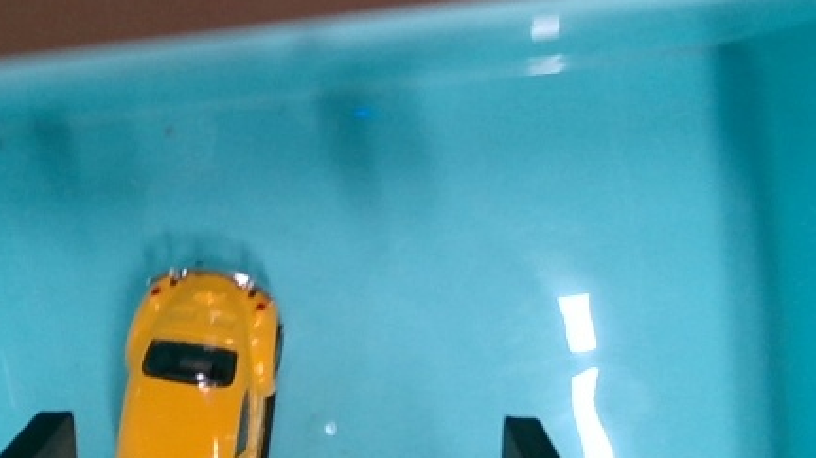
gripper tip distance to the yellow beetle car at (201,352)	5.9 centimeters
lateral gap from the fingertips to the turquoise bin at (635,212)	right: 10.4 centimeters
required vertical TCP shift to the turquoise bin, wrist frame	up: 3.7 centimeters
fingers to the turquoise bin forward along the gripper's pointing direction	7.2 centimeters
